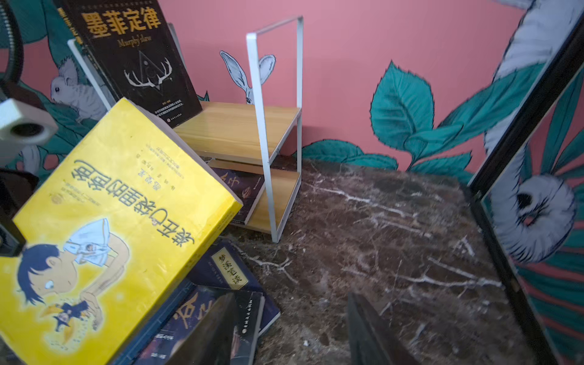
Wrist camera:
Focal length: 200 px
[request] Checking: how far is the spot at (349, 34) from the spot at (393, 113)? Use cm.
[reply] 21.1 cm
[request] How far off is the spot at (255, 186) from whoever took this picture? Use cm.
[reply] 50.3 cm
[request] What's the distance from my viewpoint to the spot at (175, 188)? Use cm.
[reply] 17.9 cm
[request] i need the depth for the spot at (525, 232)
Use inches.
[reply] 16.6 in
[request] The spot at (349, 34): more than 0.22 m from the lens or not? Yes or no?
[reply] Yes
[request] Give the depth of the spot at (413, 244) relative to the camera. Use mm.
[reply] 435 mm
